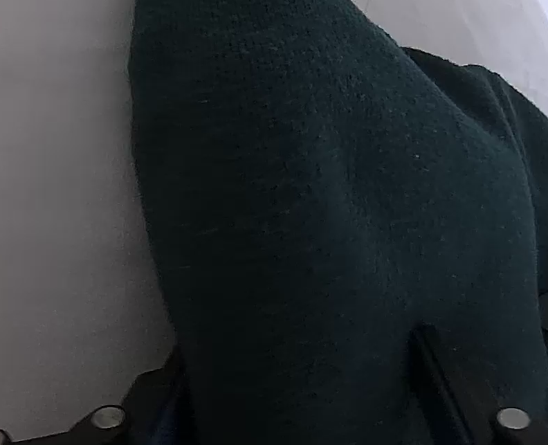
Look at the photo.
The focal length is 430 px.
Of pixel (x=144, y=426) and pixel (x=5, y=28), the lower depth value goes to pixel (x=144, y=426).
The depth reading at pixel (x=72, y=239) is 0.119 m.
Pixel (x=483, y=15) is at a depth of 0.277 m.
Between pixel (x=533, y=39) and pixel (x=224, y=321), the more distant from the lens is pixel (x=533, y=39).
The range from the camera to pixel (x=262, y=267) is 0.087 m.
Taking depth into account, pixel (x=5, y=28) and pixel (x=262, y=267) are 0.131 m apart.
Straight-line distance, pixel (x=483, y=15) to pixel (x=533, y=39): 0.128 m.
